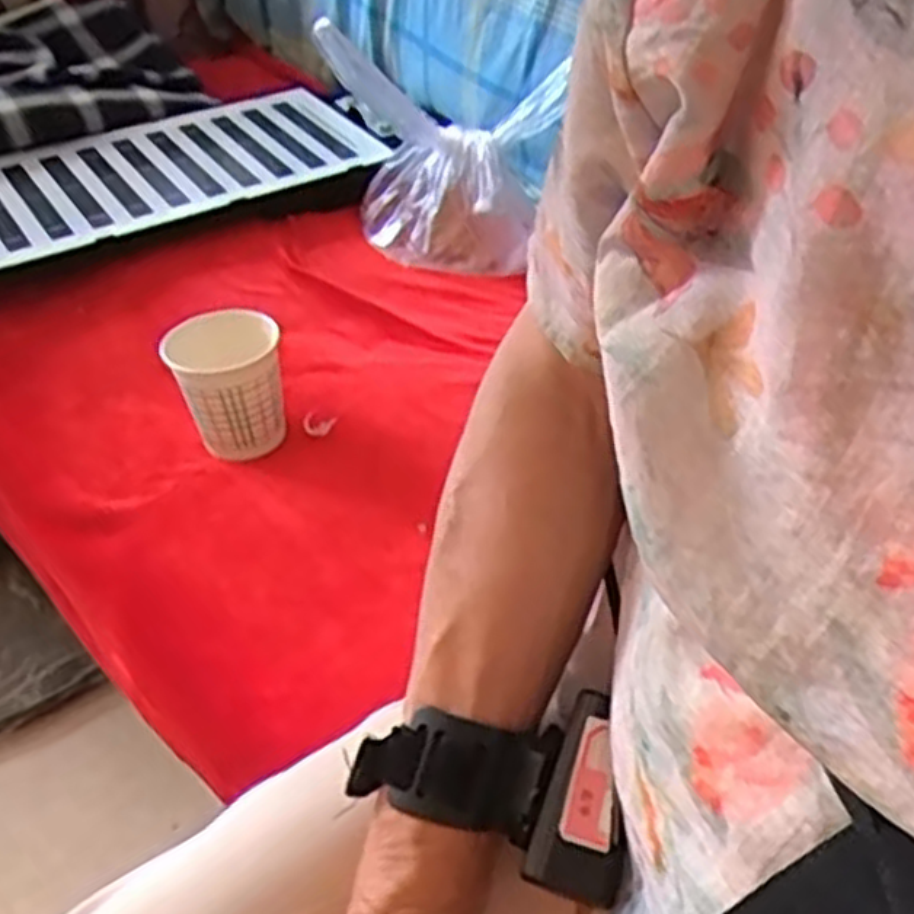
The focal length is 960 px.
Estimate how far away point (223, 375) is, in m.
0.604
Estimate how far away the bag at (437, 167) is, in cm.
79.5
